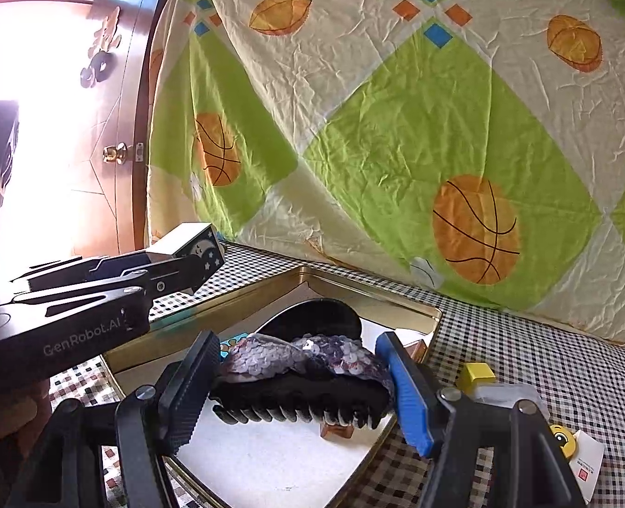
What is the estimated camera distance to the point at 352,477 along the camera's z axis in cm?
10.5

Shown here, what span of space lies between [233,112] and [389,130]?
318 mm

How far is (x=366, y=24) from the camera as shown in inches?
14.29

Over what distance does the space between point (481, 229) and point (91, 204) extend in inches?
45.35

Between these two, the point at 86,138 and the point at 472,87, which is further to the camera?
the point at 86,138

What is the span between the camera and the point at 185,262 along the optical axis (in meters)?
0.15

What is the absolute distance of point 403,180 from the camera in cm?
41.3

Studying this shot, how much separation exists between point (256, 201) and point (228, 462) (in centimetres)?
47.9

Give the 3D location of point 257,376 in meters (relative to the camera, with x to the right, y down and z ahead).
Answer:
(-0.019, 0.044, 0.094)

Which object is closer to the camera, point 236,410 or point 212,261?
point 236,410

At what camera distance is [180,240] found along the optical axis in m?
0.16

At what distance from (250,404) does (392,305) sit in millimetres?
266

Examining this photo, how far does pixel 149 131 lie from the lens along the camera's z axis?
628 millimetres

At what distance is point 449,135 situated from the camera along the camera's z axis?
14.31 inches

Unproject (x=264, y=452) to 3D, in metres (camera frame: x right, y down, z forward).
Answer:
(-0.030, 0.132, 0.155)

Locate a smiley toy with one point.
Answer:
(564, 440)

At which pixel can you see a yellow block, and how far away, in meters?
[476, 376], 0.218 meters

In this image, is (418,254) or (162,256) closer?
(162,256)

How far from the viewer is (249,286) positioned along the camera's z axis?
30.8 cm
